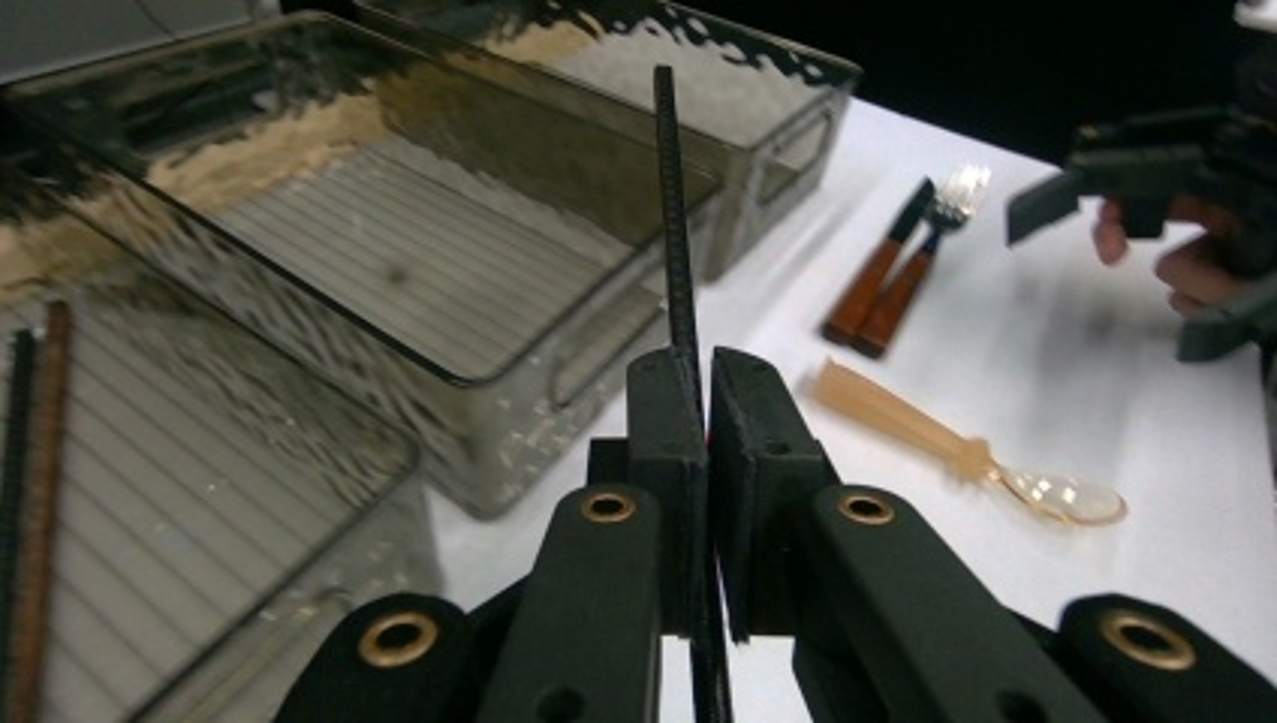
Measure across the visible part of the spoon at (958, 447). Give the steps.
Actual span ≈ 13.4 cm
Edges: (817, 382), (1115, 520)
Span in the image = √((1115 − 817)² + (520 − 382)²) = 328 px
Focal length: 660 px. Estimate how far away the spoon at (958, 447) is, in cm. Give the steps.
Depth = focal length × actual span ÷ span in the image = 660 × 13.4 ÷ 328 = 27.0 cm
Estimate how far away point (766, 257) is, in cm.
36.7
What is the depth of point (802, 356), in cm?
31.6
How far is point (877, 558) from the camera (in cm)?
6.3
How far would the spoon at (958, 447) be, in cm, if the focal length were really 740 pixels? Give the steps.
Depth = focal length × actual span ÷ span in the image = 740 × 13.4 ÷ 328 = 30.2 cm
